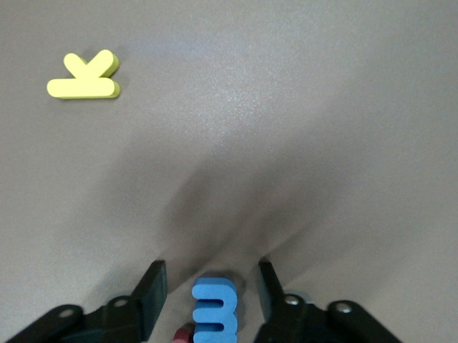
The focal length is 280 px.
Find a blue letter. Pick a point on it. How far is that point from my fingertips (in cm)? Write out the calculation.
Where the fingertips would meet: at (212, 273), depth ≈ 16.4 cm
Blue letter: at (215, 311), depth ≈ 14.7 cm
Ahead = object depth − fingertip depth = 14.7 − 16.4 = -1.7 cm
Right of the fingertips ≈ 0.3 cm
Down from the fingertips ≈ 1.4 cm
Distance = √(ahead² + right² + down²) = √((-1.7)² + 0.3² + 1.4²) = 2.2 cm
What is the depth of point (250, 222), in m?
0.149
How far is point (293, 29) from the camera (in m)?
0.138
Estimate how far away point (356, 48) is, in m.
0.139
